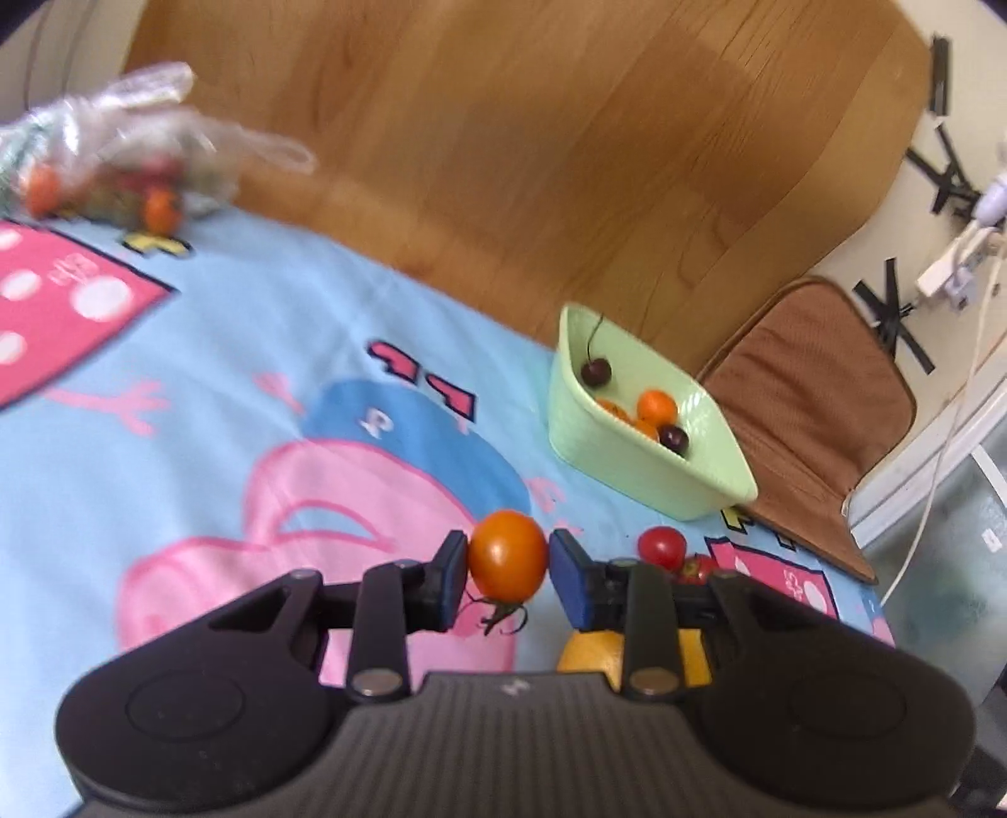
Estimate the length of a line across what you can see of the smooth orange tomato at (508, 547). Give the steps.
Actual span ~ 3.1 cm
Edges: (508, 510), (508, 603)
Span in the image = 603 - 510 = 93 px
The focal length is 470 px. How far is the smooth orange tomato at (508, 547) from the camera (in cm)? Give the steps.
Depth = focal length * actual span / span in the image = 470 * 3.1 / 93 = 15.7 cm
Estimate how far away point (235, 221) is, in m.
0.307
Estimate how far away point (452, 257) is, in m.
0.420
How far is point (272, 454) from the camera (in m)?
0.195
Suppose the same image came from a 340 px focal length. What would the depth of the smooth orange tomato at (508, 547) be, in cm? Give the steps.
Depth = focal length * actual span / span in the image = 340 * 3.1 / 93 = 11.3 cm
